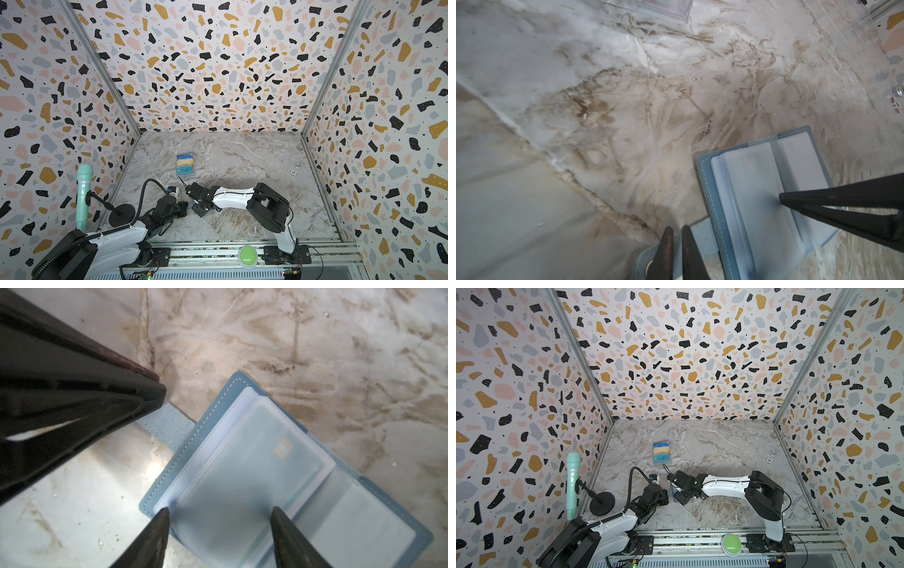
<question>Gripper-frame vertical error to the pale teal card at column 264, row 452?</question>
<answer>Up 3.2 cm.</answer>
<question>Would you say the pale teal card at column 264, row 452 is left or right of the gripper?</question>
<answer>Right.</answer>
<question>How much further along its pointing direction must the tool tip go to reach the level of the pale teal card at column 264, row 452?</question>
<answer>Approx. 1.6 cm.</answer>
